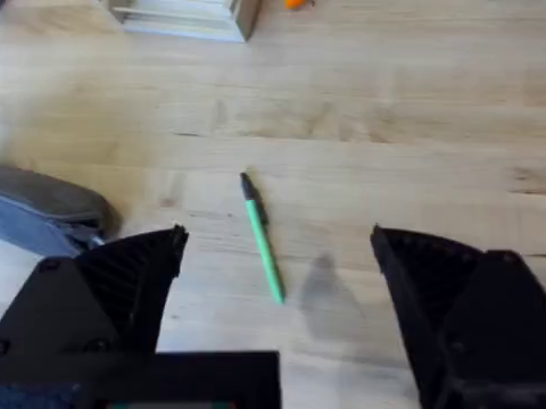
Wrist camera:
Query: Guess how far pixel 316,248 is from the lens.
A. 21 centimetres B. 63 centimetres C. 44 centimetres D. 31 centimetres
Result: C. 44 centimetres
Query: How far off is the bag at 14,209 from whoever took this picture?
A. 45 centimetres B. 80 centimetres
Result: A. 45 centimetres
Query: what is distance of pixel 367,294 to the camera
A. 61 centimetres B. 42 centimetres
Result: B. 42 centimetres
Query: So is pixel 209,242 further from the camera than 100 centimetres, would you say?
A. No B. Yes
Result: A. No
